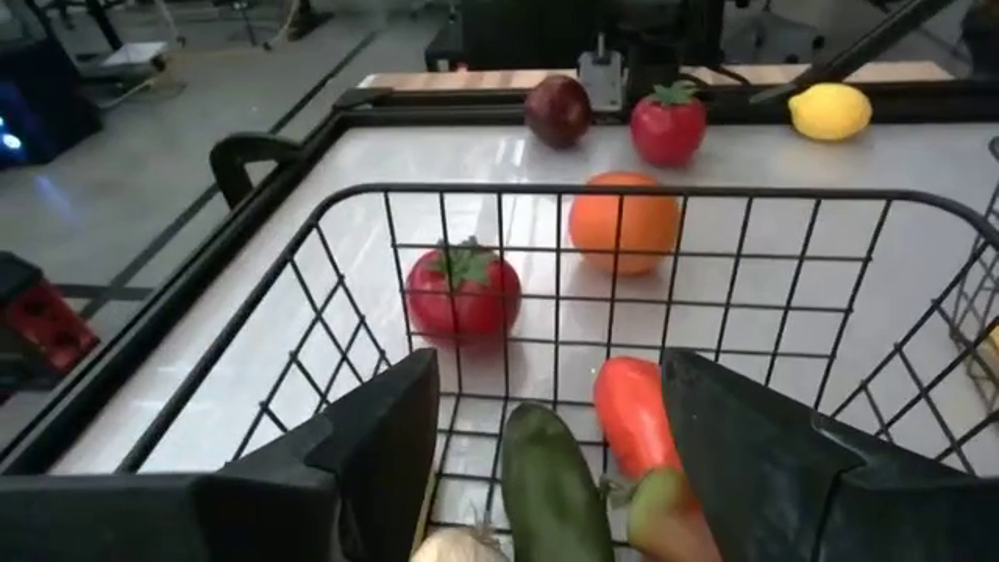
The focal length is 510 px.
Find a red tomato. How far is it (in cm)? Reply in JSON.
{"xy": [667, 116], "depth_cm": 45.1}
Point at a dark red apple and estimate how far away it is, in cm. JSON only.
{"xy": [556, 103], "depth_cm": 49.5}
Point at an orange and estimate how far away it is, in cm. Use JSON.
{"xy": [650, 225], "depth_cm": 33.7}
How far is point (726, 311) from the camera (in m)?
0.246
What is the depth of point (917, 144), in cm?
48.1
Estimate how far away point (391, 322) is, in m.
0.352
